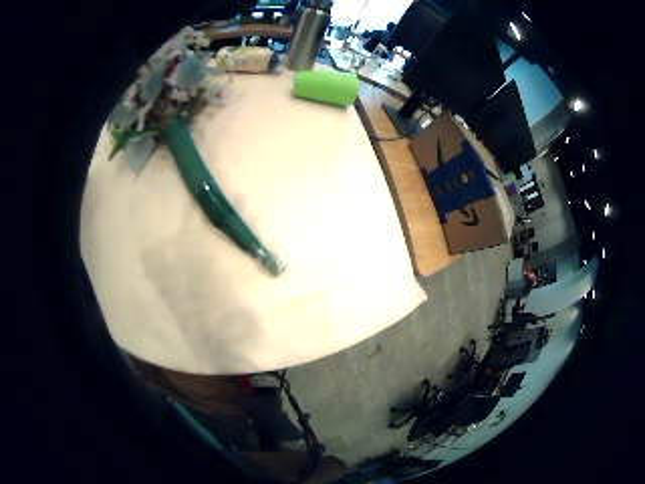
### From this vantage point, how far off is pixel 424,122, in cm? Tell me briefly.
48cm or so.

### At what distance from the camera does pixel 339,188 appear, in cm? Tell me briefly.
24cm.

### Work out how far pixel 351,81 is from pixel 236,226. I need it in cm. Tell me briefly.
Looks like 33cm.

